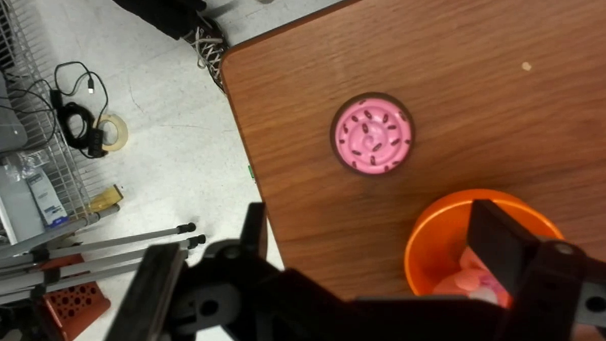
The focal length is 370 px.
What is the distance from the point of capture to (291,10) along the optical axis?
0.979 m

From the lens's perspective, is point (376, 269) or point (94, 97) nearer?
point (376, 269)

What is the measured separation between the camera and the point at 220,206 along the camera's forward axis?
1135 millimetres

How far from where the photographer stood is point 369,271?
0.271 meters

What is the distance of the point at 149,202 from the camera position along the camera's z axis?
1.182 meters

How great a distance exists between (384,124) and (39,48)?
1339mm

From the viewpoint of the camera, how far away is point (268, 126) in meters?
0.267

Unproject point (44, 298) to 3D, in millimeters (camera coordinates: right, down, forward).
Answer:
(-748, 371, 1073)

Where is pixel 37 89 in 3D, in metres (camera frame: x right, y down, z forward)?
(-0.794, -0.243, 1.111)

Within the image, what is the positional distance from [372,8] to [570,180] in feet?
0.533

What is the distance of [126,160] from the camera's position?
1.173 m

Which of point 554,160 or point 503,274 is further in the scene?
point 554,160

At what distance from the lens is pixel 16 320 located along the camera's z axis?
1.073 metres

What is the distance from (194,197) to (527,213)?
3.440ft

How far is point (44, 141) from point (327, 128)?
44.39 inches

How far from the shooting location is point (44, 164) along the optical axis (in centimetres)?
108.5

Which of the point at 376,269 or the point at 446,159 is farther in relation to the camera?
the point at 376,269

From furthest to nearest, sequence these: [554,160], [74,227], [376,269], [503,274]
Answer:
1. [74,227]
2. [376,269]
3. [554,160]
4. [503,274]

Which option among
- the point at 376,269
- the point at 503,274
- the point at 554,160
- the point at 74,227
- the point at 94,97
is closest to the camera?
the point at 503,274

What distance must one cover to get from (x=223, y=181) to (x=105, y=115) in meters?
0.420

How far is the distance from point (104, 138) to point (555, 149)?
1.213 meters

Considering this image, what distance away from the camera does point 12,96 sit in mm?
1069

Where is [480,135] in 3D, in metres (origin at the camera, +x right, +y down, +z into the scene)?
(0.113, -0.022, 0.236)
